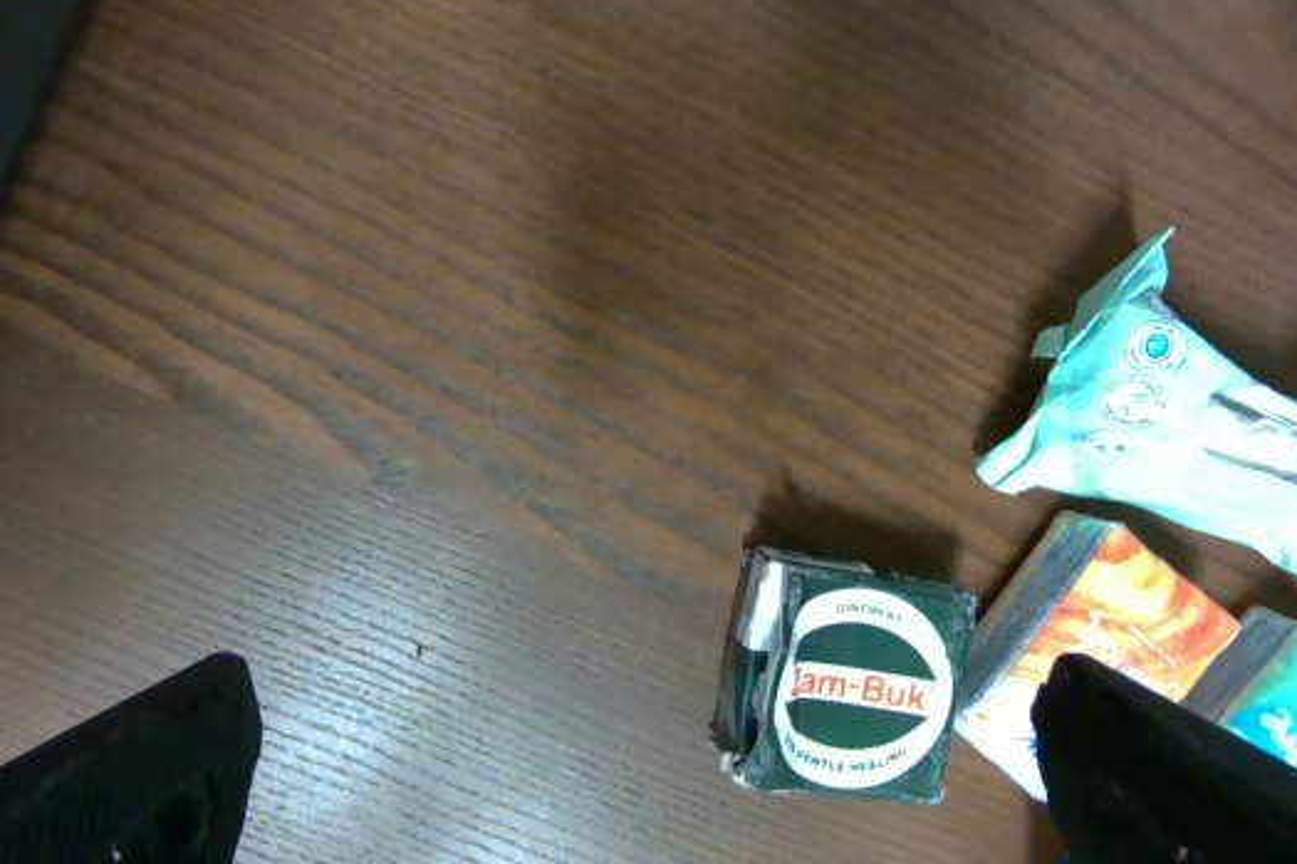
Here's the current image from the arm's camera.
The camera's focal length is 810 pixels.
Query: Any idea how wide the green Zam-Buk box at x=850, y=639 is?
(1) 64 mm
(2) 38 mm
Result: 1
